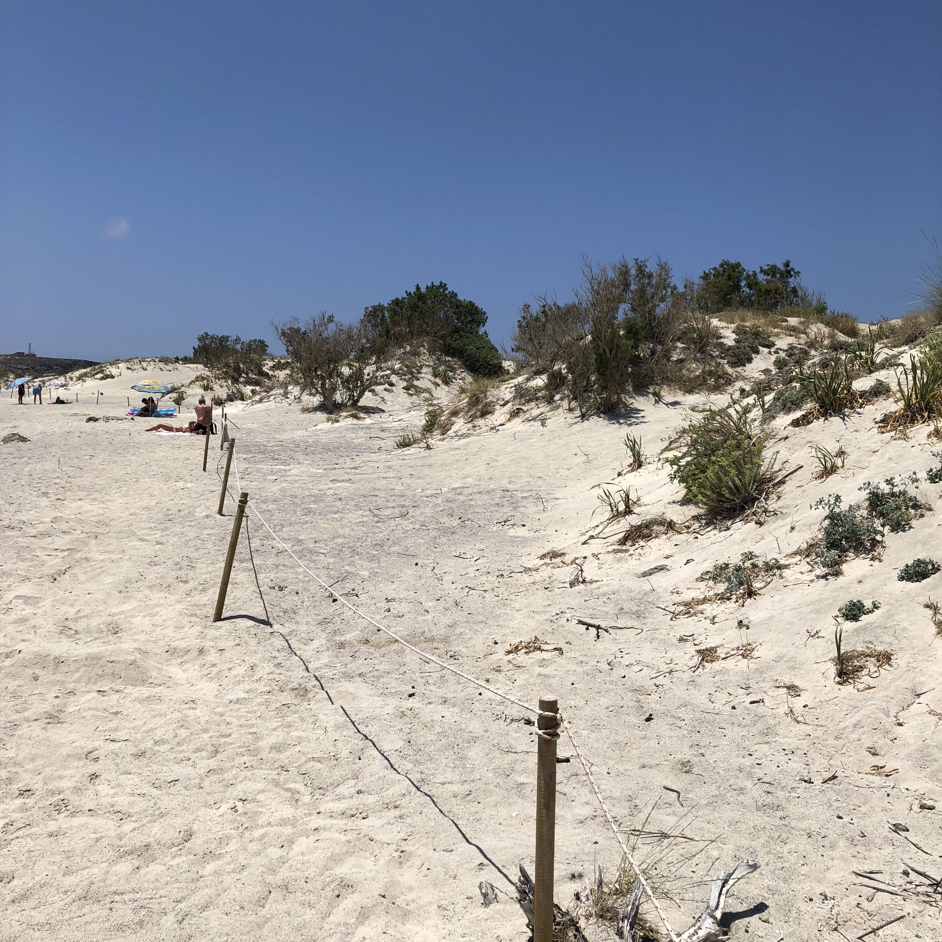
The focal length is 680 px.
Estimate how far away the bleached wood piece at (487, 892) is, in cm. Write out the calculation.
Opposite edges: (480, 881), (487, 907)
Physical size ≈ 11.1 cm
Size in the image = √((487 − 480)² + (907 − 881)²) = 27 px
Distance = focal length × physical size / size in the image = 680 × 11.1 / 27 = 279.6 cm
